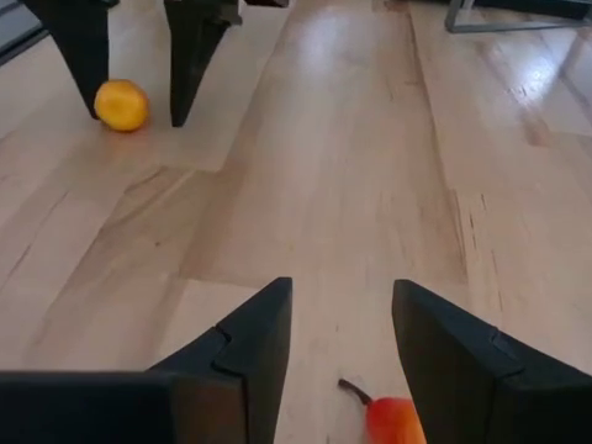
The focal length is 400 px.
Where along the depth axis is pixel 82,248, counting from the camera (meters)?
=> 0.196 m
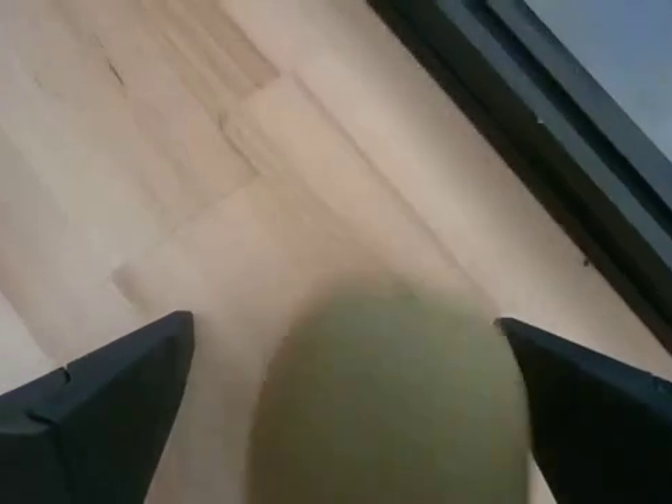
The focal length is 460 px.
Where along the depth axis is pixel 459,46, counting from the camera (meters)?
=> 0.128 m
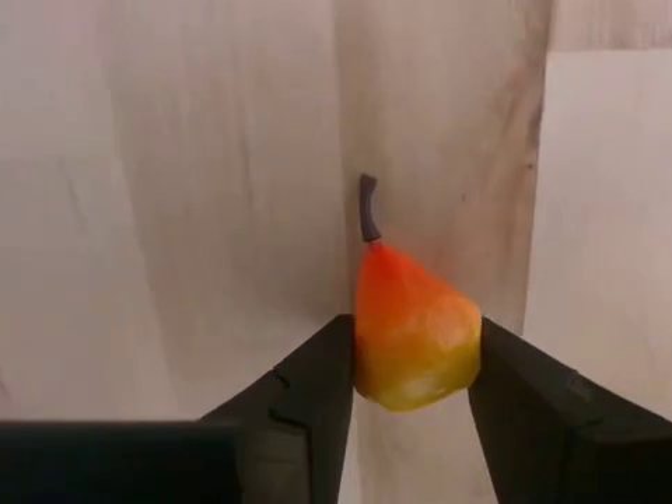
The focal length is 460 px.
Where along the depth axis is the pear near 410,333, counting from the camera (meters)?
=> 0.091 m
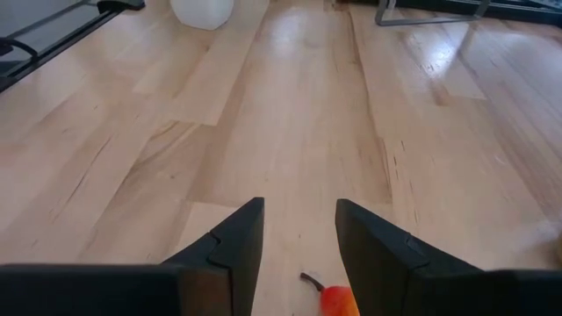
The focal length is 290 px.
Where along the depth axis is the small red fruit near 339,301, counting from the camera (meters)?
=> 0.129 m
